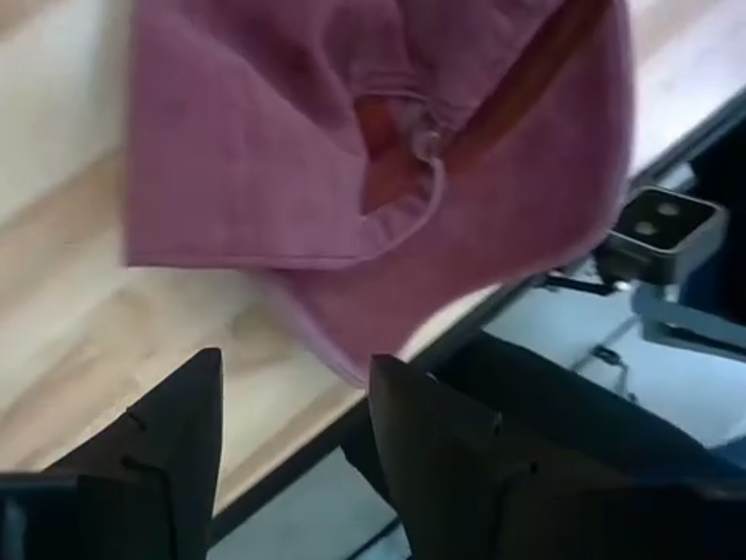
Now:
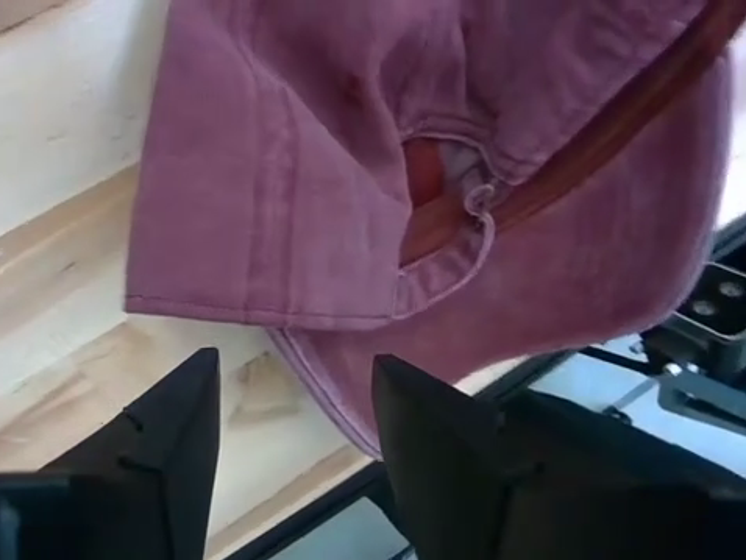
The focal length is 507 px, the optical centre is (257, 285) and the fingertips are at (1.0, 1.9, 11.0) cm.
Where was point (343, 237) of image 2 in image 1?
[307, 189]
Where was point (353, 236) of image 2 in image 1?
[316, 188]
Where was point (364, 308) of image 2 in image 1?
[333, 249]
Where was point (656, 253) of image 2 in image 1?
[587, 179]
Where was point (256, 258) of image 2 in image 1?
[232, 212]
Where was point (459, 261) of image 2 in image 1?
[416, 203]
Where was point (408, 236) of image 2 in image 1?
[367, 185]
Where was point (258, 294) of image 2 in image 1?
[237, 241]
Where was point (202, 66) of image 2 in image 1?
[166, 48]
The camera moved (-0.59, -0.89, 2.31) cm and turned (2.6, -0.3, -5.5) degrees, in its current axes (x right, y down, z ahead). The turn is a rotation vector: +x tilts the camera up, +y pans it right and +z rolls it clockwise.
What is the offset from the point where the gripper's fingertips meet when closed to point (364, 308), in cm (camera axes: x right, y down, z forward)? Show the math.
Match in image 1: (333, 249)
Lens distortion: small
Without the rotation = (333, 249) rotated by (-2.6, 0.3, 5.5) degrees = (338, 280)
Shift in y = 280 - 308 = -28 px
Pixels from centre = 280 - 285 = -5 px
Depth = (focal length * move down - pixels from centre * move ahead) / shift = (507 * (-0.89) - (-5) * 2.31) / (-28) = (-451.23 - (-11.55)) / (-28) = -439.68 / (-28) = 15.7 cm
Right of the camera = (x - centre x) * depth / focal length = (364 - 257) * 15.7 / 507 = 3.3 cm
Down from the camera = (y - centre y) * depth / focal length = (308 - 285) * 15.7 / 507 = 0.7 cm
From the fingertips = (right, down, depth) - fingertips = (3.3, 0.7, 15.7) - (1.0, 1.9, 11.0) = (2.3, -1.2, 4.7) cm
Between the fingers? no
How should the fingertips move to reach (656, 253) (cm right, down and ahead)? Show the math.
Match in image 1: (587, 179)
Lens distortion: small
Without the rotation = (587, 179) rotated by (-2.6, 0.3, 5.5) degrees = (596, 234)
Shift in x = 596 - 656 = -60 px
Pixels from centre = 596 - 257 = 339 px
Depth = (focal length * move right - pixels from centre * move ahead) / shift = (507 * (-0.59) - 339 * 2.31) / (-60) = (-299.13 - 783.09) / (-60) = -1082.22 / (-60) = 18.0 cm
Right of the camera ≈ 14.4 cm
Down from the camera ≈ -1.1 cm
From the fingertips = (right, down, depth) - fingertips = (14.4, -1.1, 18.0) - (1.0, 1.9, 11.0) = (13.4, -3.0, 7.0) cm
Between the fingers? no
